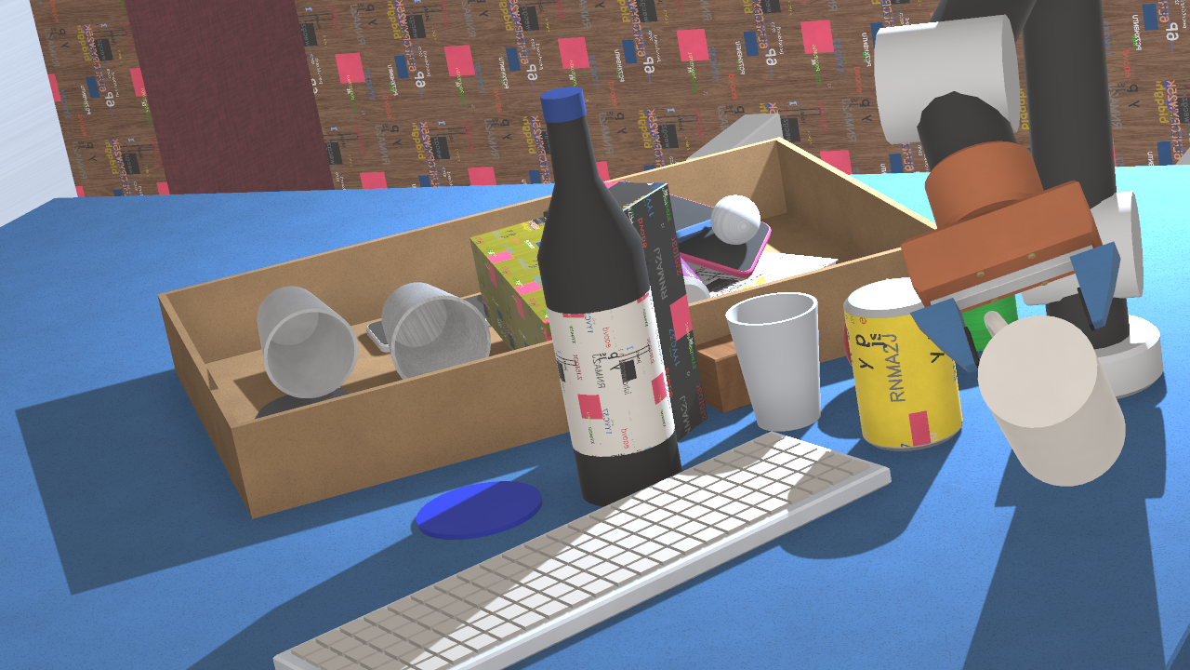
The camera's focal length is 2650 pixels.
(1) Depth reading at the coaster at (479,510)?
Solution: 1.95 m
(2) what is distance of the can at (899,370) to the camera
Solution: 1.90 m
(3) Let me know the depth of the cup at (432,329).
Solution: 2.28 m
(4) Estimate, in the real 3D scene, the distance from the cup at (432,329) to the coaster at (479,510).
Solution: 0.36 m
